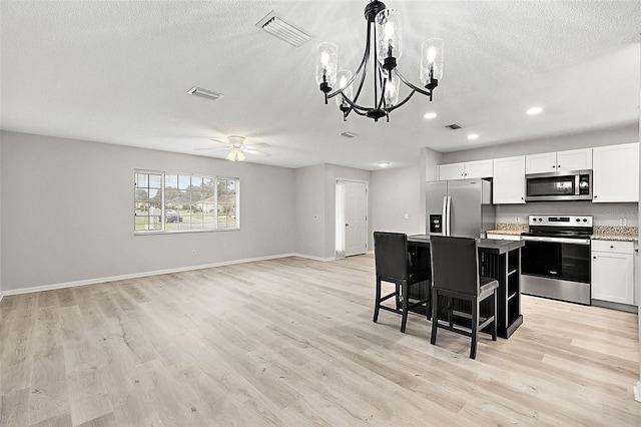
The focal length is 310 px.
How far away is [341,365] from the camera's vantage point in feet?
8.41

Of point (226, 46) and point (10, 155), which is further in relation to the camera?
point (10, 155)

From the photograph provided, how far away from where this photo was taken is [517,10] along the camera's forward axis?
1.89 meters

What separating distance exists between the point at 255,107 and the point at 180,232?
400 centimetres

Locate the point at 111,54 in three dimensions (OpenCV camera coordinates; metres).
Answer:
(-1.67, -1.27, 2.44)

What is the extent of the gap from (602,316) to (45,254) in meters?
8.04

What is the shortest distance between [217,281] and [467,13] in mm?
5246

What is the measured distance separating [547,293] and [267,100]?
4.69m

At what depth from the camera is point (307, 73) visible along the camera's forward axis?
9.12ft

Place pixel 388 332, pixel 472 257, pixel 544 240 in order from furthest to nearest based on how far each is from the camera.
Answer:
pixel 544 240, pixel 388 332, pixel 472 257

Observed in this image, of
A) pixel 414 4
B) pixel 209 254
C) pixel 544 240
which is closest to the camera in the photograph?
pixel 414 4

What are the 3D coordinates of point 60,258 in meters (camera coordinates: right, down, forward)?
(-4.35, 0.75, 5.12)

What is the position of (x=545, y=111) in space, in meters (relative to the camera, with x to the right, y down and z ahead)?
(2.73, -1.23, 3.71)

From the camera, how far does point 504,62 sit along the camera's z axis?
100.0 inches

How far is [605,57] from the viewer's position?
2.45m

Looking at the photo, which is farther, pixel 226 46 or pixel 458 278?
pixel 458 278

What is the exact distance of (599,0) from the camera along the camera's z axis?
179cm

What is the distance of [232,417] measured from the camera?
1940 mm

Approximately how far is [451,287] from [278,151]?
14.7 ft

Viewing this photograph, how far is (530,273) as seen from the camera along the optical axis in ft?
15.1

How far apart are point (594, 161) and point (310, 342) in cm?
464

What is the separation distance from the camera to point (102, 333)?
3277mm
